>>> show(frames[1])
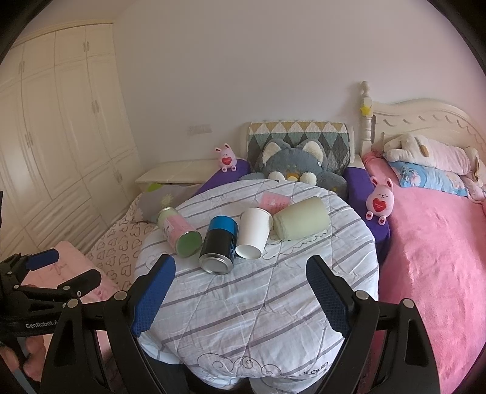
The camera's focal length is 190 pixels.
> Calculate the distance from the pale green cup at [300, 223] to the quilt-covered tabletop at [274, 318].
Straight line: 7.5 in.
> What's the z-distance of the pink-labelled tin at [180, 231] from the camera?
Somewhere near 14.9 in.
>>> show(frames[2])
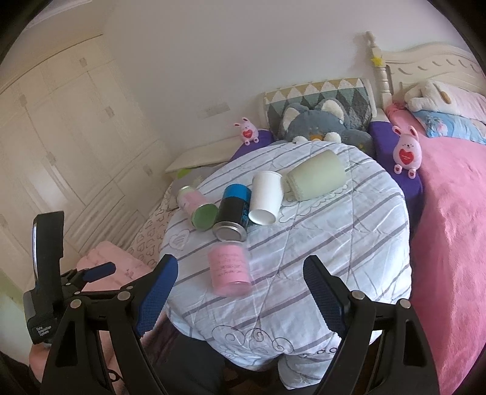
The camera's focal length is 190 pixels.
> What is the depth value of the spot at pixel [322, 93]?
About 34.3 in.
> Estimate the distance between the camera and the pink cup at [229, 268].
I'd estimate 10.0 in.
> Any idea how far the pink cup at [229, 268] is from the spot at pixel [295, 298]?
Just about 4.0 in.
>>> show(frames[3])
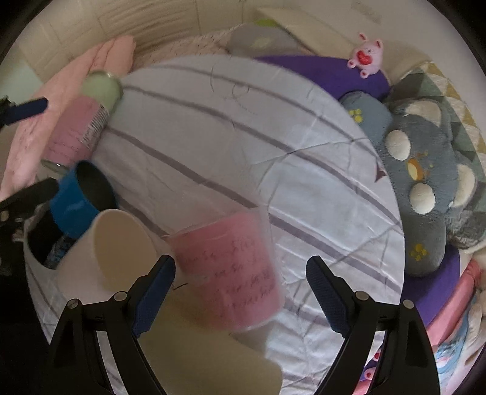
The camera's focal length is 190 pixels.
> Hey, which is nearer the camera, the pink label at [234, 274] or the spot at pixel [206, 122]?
Pretty sure it's the pink label at [234, 274].
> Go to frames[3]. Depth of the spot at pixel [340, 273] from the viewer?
It's roughly 5.7 in from the lens.
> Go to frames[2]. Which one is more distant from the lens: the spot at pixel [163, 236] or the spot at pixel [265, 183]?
Probably the spot at pixel [163, 236].
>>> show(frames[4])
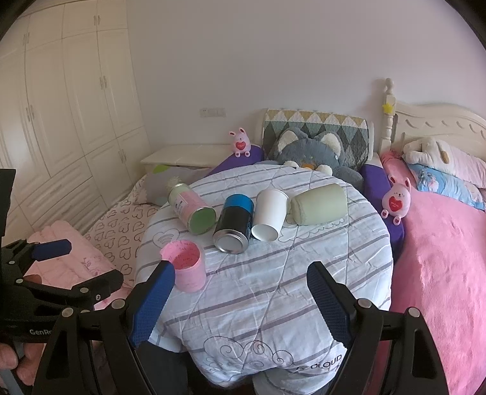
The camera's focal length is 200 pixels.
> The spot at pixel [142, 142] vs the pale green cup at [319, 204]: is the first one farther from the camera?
Yes.
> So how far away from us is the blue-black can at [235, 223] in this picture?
Estimated at 13.5 in.
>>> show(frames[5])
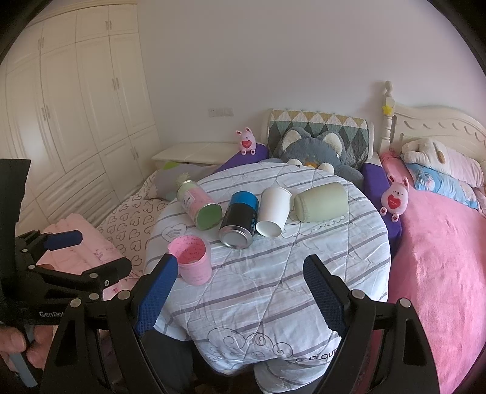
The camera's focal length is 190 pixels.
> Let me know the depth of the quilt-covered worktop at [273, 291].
Roughly 10.9 in from the viewpoint.
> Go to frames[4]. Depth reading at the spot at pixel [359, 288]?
Roughly 10.0 in from the viewpoint.
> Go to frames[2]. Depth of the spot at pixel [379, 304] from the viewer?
That's 2.4 in.
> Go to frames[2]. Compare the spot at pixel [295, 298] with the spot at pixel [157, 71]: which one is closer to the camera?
The spot at pixel [295, 298], it seems.
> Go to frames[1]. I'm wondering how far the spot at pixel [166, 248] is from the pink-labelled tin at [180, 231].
Approximately 3.5 in.
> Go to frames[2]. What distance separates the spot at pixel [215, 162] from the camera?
55.0 in or so.
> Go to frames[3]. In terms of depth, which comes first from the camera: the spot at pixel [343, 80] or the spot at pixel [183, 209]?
The spot at pixel [183, 209] is closest.
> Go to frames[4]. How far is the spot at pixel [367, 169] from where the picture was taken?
35.0 in or so.
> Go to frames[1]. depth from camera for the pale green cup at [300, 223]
It's about 14.3 in away.
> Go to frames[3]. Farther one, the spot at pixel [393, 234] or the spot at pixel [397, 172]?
the spot at pixel [397, 172]
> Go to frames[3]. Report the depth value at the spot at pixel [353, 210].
Its depth is about 6.3 in.
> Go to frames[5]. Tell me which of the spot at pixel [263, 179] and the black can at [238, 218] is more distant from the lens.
The more distant is the spot at pixel [263, 179].
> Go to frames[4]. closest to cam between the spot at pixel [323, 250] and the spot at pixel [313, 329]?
I'd say the spot at pixel [313, 329].
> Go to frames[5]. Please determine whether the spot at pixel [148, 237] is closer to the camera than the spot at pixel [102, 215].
Yes.
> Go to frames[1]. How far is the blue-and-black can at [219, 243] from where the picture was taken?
I'd say 13.3 in.
